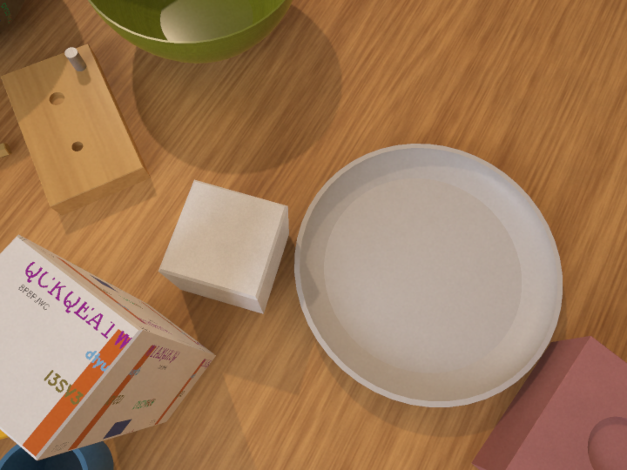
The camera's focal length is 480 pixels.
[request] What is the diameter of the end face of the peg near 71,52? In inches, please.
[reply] Approx. 0.3 inches.
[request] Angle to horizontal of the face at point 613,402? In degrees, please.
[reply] Approx. 0 deg.
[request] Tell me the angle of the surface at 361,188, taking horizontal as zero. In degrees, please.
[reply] Approx. 24 deg.
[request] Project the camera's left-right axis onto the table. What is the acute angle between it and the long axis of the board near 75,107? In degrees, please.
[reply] Approx. 63 deg.
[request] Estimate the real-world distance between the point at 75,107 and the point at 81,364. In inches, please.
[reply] Approx. 8.9 inches.
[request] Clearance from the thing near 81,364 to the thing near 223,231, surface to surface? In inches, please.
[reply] Approx. 0.7 inches.
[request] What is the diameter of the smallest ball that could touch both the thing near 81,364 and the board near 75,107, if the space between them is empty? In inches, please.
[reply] Approx. 3.1 inches.
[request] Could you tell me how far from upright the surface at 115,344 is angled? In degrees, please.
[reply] Approx. 90 deg.
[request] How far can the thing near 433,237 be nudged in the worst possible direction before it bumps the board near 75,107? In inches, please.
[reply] Approx. 4.2 inches.
